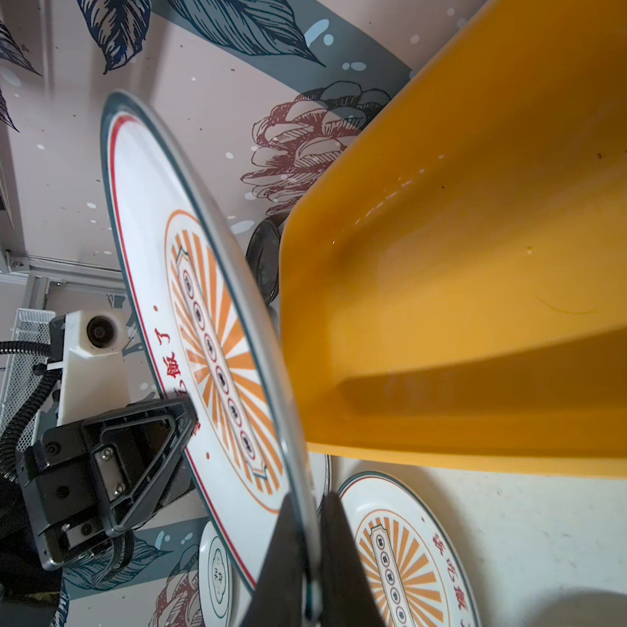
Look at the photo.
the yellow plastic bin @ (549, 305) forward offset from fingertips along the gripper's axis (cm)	14
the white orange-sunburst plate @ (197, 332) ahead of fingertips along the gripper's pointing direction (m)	0.07
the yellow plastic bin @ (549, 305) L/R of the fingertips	right
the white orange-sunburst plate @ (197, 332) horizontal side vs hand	left
